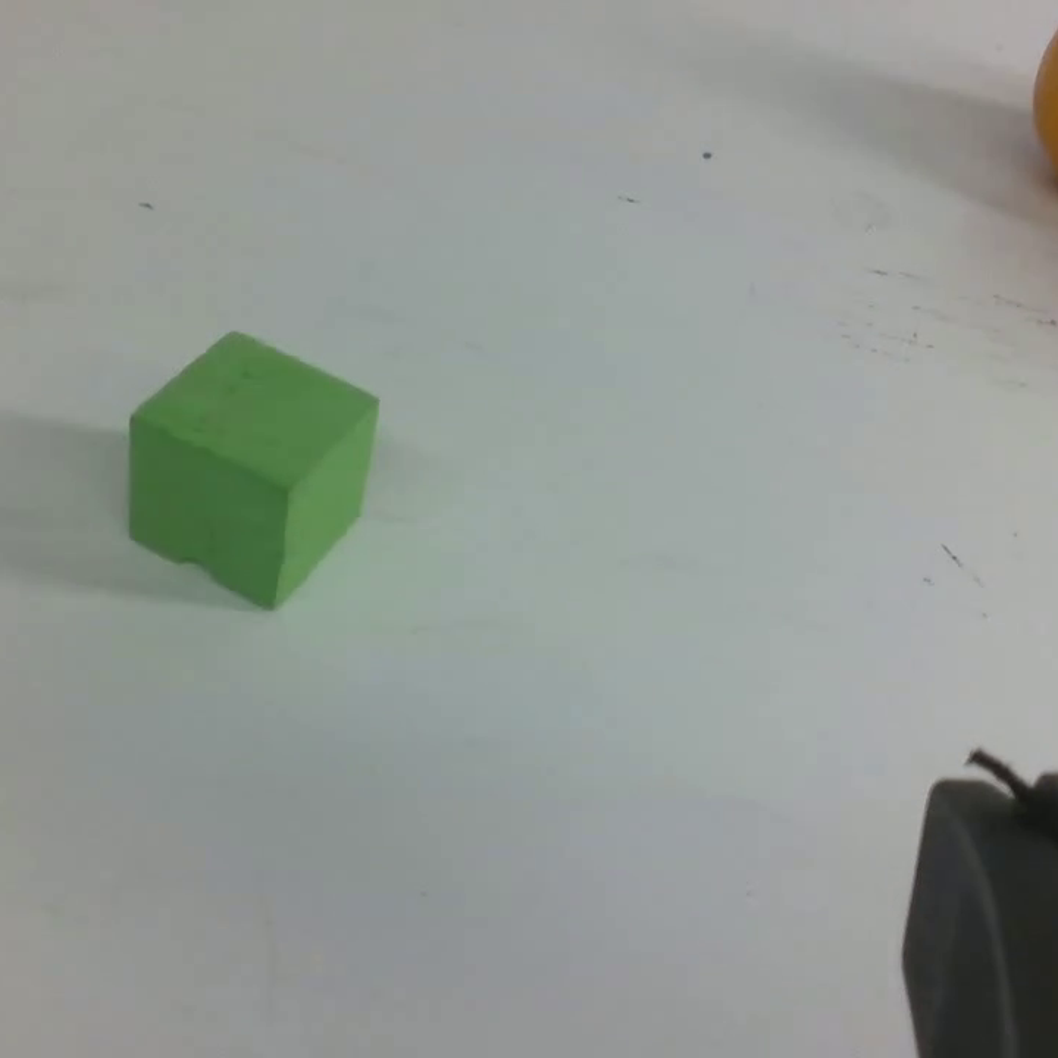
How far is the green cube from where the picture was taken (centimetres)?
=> 24.2
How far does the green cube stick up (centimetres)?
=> 3.4
